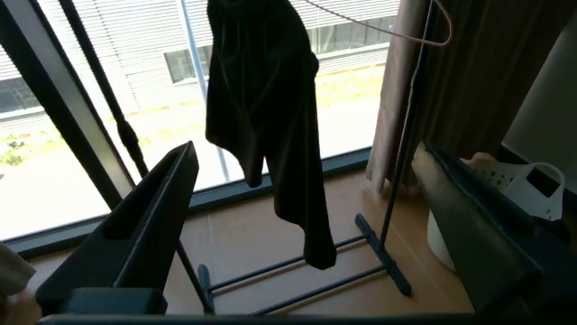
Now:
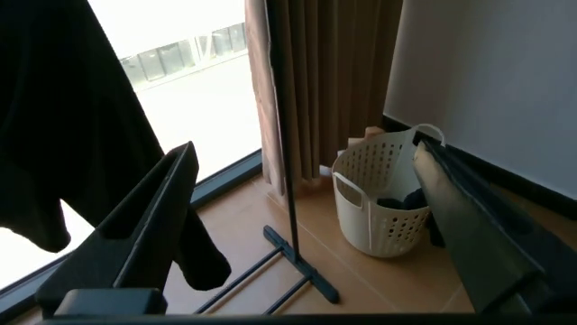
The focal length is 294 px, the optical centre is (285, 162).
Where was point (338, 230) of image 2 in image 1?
[424, 237]
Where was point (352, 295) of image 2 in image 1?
[422, 294]
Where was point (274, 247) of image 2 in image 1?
[362, 233]
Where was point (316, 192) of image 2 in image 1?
[412, 198]
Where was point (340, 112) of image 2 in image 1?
[457, 132]
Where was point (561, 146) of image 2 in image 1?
out of view
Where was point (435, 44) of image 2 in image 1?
out of view
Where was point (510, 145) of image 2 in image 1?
out of view
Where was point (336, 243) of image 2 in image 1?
[419, 248]
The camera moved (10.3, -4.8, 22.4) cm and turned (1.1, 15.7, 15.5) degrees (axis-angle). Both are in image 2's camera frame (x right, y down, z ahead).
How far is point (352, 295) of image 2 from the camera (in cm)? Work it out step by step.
In image 1: (422, 294)
Lens distortion: small
With the camera's turn undone = (422, 294) rotated by (-1.1, -15.7, -15.5) degrees = (362, 260)
Shift in y = 260 − 295 = -35 px
Pixels from centre = 260 − 162 = 98 px
Depth = (focal length × move down − pixels from centre × move ahead) ÷ shift = (294 × (-4.8) − 98 × 22.4) ÷ (-35) = (-1411.2 − 2195.2) ÷ (-35) = -3606.4 ÷ (-35) = 103.0 cm
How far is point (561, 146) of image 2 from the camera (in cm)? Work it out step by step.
In image 1: out of view, so can't triangulate
Depth by eye ≈ 110.9 cm
